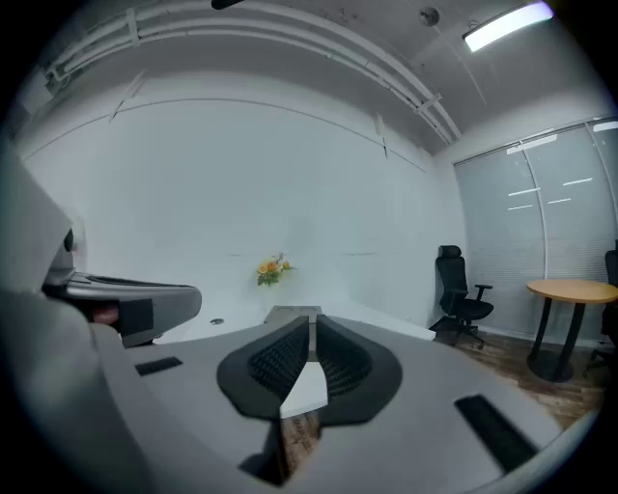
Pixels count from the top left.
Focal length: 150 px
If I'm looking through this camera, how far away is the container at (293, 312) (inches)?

about 24.2 inches

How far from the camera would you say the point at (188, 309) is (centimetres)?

about 9.2 centimetres

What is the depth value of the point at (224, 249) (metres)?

about 0.670 metres

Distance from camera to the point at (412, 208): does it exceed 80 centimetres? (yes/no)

yes

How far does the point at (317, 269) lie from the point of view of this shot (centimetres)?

about 86.7 centimetres

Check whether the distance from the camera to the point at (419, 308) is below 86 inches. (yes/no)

yes

